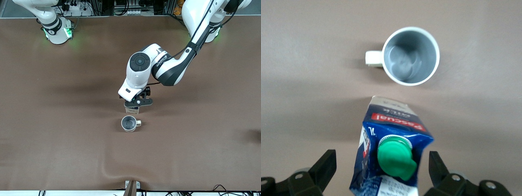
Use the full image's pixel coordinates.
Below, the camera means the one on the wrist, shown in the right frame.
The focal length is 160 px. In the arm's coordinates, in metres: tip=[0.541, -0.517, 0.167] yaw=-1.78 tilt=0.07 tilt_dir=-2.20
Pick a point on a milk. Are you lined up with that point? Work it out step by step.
Milk: at (395, 126)
Spot straight below the gripper: (382, 159)
Error right in the picture ≈ 0.013 m
Error up in the picture ≈ 0.039 m
Picture right, in the arm's axes = (cos(yaw), sin(yaw)) = (cos(-1.78), sin(-1.78)) = (-0.208, -0.978)
Picture up, in the arm's axes = (-sin(yaw), cos(yaw)) = (0.978, -0.208)
Move = error right * picture right + error up * picture up = 0.013 * (-0.208, -0.978) + 0.039 * (0.978, -0.208) = (0.035, -0.021) m
New position = tip + move = (0.541, -0.517) + (0.035, -0.021) = (0.576, -0.538) m
Length of the move = sqrt(0.035^2 + (-0.021)^2) = 0.041 m
Lined up (within 0.02 m)? 0.041 >= 0.02, so no
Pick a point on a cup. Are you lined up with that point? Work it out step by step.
Cup: at (411, 55)
Spot straight below the gripper: (382, 159)
Error right in the picture ≈ 0.062 m
Error up in the picture ≈ 0.131 m
Picture right, in the arm's axes = (cos(yaw), sin(yaw)) = (cos(-1.78), sin(-1.78)) = (-0.208, -0.978)
Picture up, in the arm's axes = (-sin(yaw), cos(yaw)) = (0.978, -0.208)
Move = error right * picture right + error up * picture up = 0.062 * (-0.208, -0.978) + 0.131 * (0.978, -0.208) = (0.115, -0.088) m
New position = tip + move = (0.541, -0.517) + (0.115, -0.088) = (0.656, -0.605) m
Length of the move = sqrt(0.115^2 + (-0.088)^2) = 0.145 m
Lined up (within 0.02 m)? 0.145 >= 0.02, so no
